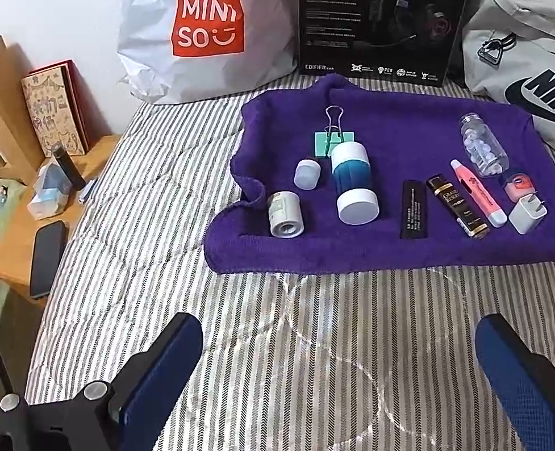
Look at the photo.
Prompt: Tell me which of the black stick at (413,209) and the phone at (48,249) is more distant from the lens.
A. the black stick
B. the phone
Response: B

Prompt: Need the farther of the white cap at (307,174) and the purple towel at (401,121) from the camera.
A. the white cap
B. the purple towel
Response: B

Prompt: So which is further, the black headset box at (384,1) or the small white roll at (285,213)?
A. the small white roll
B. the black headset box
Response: B

